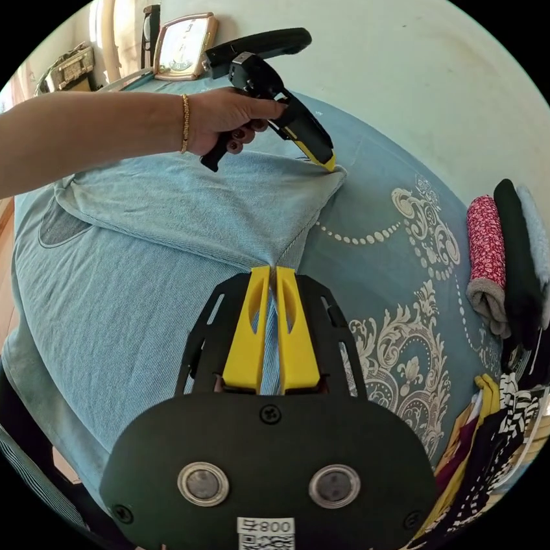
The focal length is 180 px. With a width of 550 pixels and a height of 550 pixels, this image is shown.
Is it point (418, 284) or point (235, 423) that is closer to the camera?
point (235, 423)

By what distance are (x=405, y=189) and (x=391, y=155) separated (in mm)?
173

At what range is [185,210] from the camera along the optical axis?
0.920 ft

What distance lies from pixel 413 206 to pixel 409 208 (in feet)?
0.092

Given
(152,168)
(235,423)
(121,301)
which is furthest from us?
(152,168)

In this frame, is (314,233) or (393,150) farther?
(393,150)

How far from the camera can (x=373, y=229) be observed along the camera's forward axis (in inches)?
13.67

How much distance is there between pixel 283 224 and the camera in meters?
0.301

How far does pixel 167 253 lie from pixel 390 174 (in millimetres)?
609

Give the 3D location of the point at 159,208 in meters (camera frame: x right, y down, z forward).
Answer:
(-0.208, -0.120, 0.278)

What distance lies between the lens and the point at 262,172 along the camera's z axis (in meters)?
0.331

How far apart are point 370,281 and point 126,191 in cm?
52.0

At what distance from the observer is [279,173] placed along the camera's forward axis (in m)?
0.337

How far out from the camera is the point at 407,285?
0.311m

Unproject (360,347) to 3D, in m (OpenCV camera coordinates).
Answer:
(0.135, 0.115, 0.256)

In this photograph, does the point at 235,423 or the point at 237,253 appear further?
the point at 237,253

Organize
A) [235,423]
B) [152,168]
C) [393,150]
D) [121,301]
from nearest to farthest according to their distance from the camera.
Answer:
[235,423]
[121,301]
[152,168]
[393,150]

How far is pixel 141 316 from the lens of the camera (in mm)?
219

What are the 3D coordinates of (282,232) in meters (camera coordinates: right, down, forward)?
(0.012, -0.070, 0.296)

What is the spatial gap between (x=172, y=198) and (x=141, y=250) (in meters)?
0.110

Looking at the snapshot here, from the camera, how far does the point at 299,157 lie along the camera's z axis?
1.214ft

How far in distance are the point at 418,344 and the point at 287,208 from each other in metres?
0.358

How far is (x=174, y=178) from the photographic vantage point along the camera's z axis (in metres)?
0.301
